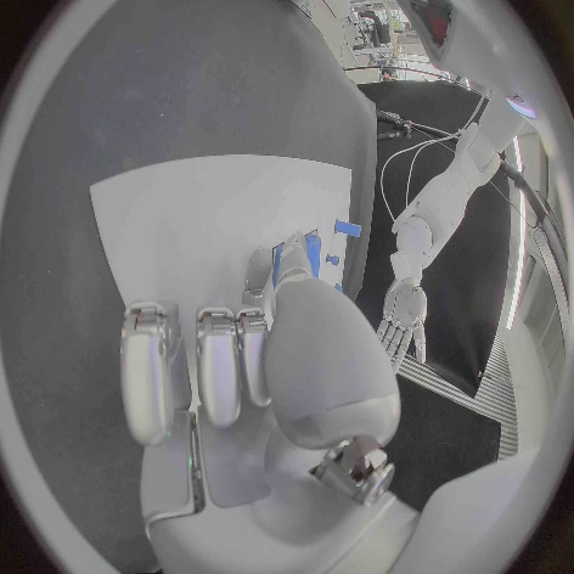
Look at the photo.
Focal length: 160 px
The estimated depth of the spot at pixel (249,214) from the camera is 132 mm.
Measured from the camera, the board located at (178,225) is 87 mm away.
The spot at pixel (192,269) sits 101 mm from the camera.
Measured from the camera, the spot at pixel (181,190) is 83 mm away.
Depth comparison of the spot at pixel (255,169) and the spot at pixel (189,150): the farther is the spot at pixel (255,169).
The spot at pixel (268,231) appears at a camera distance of 154 mm.
